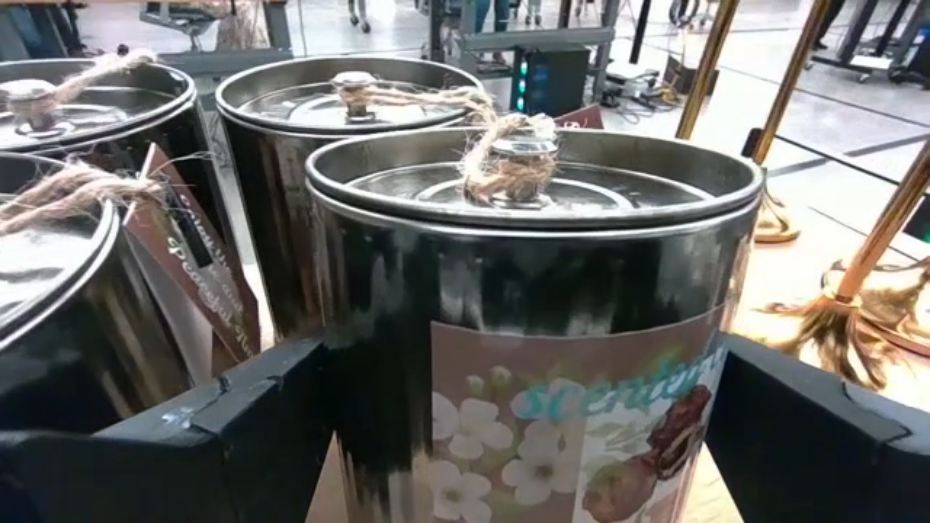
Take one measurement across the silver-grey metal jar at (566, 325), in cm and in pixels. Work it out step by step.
Physical size ≈ 6.2 cm
Edges: (327, 325), (725, 325)
Size in the image = 725 - 327 = 398 px
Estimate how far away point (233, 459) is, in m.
0.062
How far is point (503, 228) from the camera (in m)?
0.057
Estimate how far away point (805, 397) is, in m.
0.067
